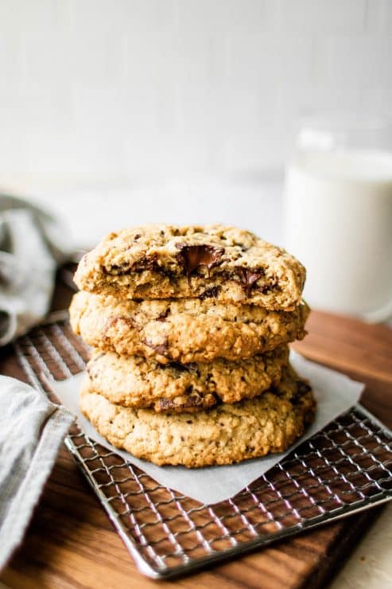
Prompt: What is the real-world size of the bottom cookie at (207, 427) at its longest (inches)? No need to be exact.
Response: 3 in

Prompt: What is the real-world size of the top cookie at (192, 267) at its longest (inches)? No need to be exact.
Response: 3 in

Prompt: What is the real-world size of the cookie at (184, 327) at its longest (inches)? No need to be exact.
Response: 4 in

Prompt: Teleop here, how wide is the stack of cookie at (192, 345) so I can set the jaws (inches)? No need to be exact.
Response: 4 in

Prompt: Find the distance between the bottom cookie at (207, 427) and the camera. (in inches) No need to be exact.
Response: 14 in

